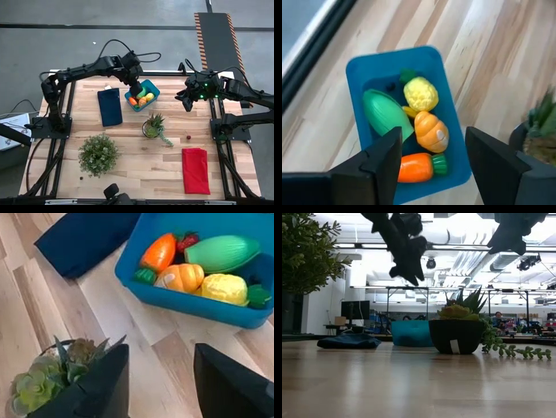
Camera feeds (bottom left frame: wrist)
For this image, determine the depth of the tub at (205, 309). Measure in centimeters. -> ~35.0 cm
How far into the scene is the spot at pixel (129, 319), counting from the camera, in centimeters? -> ~41.0 cm
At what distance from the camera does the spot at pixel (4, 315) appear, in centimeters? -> ~47.1 cm
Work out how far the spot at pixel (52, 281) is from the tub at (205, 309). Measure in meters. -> ~0.252 m
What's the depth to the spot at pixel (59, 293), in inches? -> ~18.2 in
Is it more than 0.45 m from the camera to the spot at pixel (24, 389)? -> no
